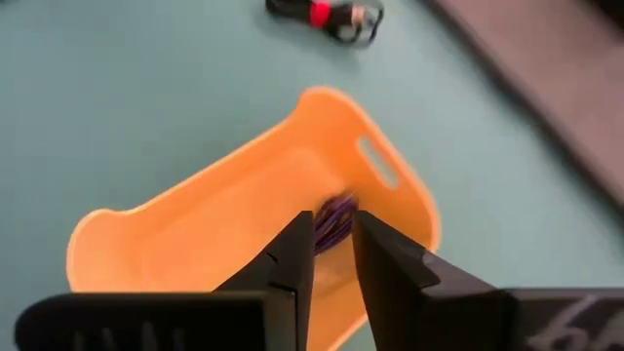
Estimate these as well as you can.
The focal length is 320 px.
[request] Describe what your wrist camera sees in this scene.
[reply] An orange plastic bin with a handle slot sits on a grey-green surface, and a small dark purple bundle lies inside it, near the tips of my black gripper fingers. Another bundle, black with a red band, lies on the surface outside the bin. A brownish strip crosses the upper right corner, and the view is somewhat blurry.
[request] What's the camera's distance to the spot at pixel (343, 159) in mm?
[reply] Estimated at 268 mm.
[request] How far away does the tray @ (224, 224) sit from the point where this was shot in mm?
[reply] Somewhere near 261 mm.
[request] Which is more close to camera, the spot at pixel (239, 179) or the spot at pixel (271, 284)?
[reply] The spot at pixel (271, 284) sits closer.
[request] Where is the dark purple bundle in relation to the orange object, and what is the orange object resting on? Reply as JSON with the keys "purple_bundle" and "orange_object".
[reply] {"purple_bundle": "in the orange bin", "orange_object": "on the grey-green surface"}
